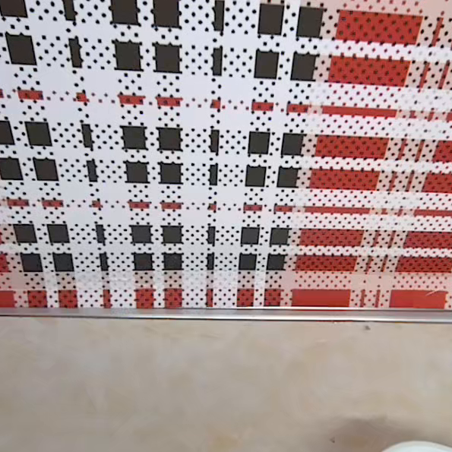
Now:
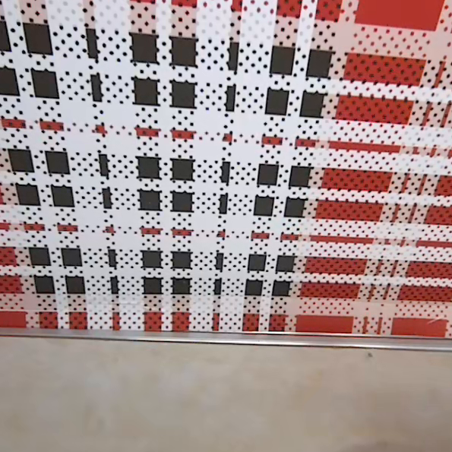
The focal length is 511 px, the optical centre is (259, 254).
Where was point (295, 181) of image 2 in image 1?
[287, 149]
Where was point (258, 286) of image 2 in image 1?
[252, 259]
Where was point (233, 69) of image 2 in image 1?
[219, 30]
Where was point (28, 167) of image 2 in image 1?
[8, 139]
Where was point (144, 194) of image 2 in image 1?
[131, 166]
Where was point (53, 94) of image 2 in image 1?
[30, 60]
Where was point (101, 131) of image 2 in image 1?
[82, 99]
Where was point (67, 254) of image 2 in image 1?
[53, 230]
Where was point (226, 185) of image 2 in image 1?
[216, 155]
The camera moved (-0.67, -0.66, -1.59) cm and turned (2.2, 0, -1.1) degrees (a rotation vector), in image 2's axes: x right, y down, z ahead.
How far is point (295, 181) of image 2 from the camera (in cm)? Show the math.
Match in image 1: (287, 149)
Lens distortion: small, but non-square pixels can throw off triangulation
Depth: about 48.8 cm
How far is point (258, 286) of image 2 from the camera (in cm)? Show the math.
Match in image 1: (252, 259)
Lens distortion: small
With the camera's turn undone = (252, 259) rotated by (-2.2, 0, 1.1) degrees = (252, 279)
Shift in y = 279 - 286 = -7 px, too small to triangulate
Depth: about 56.3 cm
